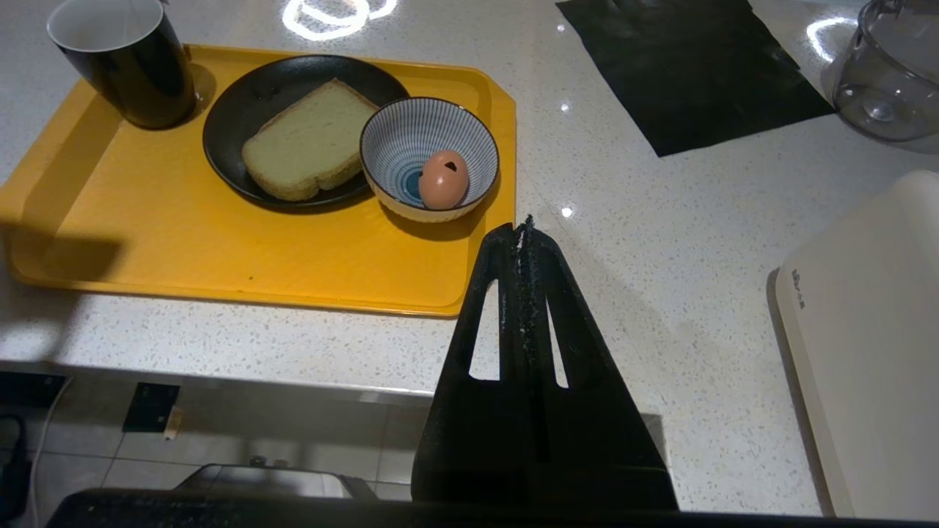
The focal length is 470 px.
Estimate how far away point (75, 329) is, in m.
0.341
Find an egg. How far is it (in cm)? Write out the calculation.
Position in the image: (444, 174)
Opposite edges: (443, 150), (443, 208)
Span in the image = 208 - 150 = 58 px
Physical span ≈ 4.5 cm
Depth = focal length × physical span / span in the image = 470 × 4.5 / 58 = 36.5 cm
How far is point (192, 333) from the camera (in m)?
0.341
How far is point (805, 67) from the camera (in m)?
0.558
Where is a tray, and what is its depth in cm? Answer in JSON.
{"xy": [125, 221], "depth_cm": 39.0}
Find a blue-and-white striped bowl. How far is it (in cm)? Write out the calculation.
Position in the image: (422, 125)
Opposite edges: (362, 160), (498, 160)
Span in the image = 498 - 362 = 136 px
Physical span ≈ 10.7 cm
Depth = focal length × physical span / span in the image = 470 × 10.7 / 136 = 37.0 cm
